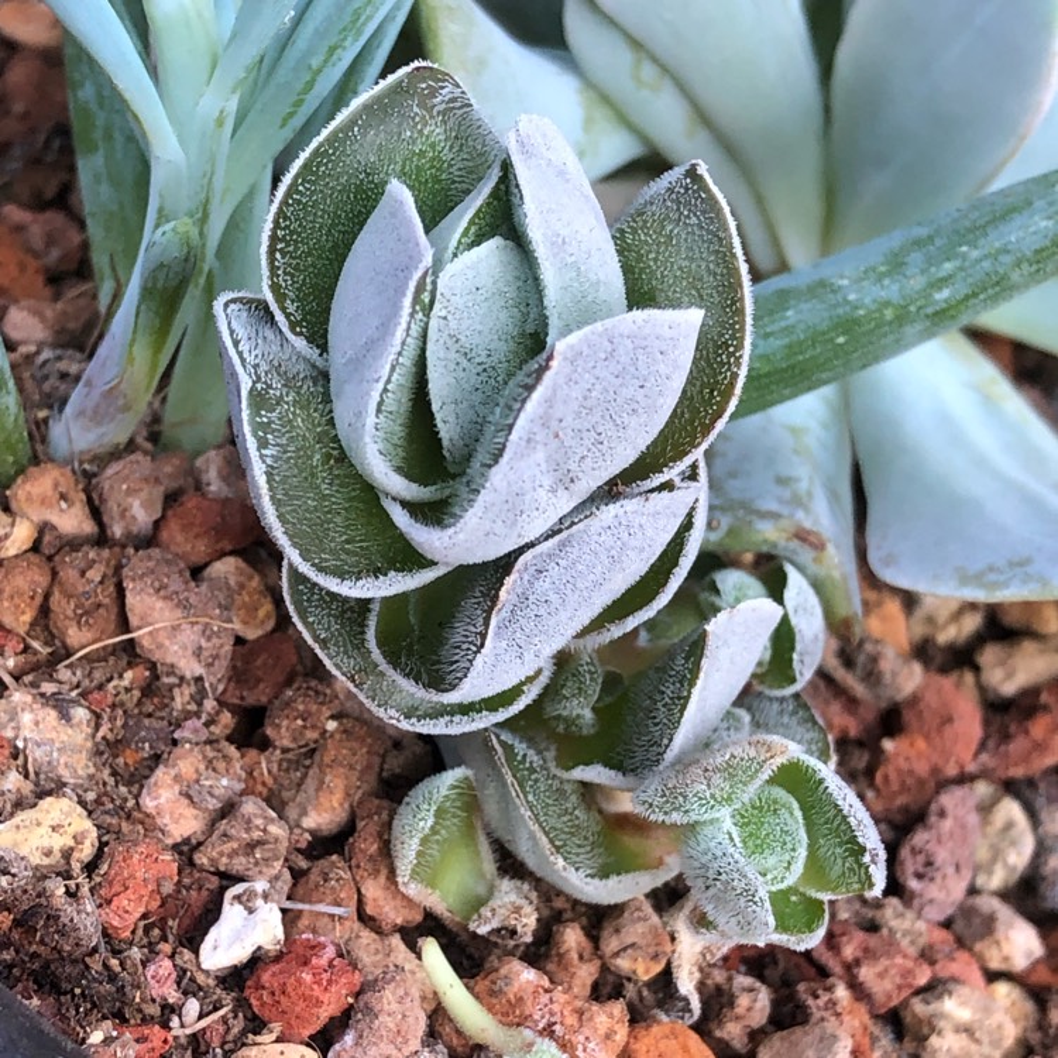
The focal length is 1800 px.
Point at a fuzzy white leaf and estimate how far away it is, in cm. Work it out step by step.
Location: (526, 601)
Edge pixels: (394, 677), (696, 500)
Span in pixels = √((696 − 394)² + (677 − 500)²) = 350 px
Physical span ≈ 2.8 cm
Distance = focal length × physical span ÷ span in pixels = 1800 × 2.8 ÷ 350 = 14.4 cm
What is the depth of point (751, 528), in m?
0.186
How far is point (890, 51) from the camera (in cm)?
19.1
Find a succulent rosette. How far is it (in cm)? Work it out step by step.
Location: (476, 397)
Edge pixels: (464, 92), (464, 730)
Span in pixels = 730 − 92 = 638 px
Physical span ≈ 5.1 cm
Distance = focal length × physical span ÷ span in pixels = 1800 × 5.1 ÷ 638 = 14.4 cm
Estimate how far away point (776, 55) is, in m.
0.193
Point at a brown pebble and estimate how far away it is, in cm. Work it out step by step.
Location: (940, 855)
Edge pixels: (923, 917), (961, 786)
Span in pixels = √((961 − 923)² + (917 − 786)²) = 136 px
Physical span ≈ 1.5 cm
Distance = focal length × physical span ÷ span in pixels = 1800 × 1.5 ÷ 136 = 19.9 cm
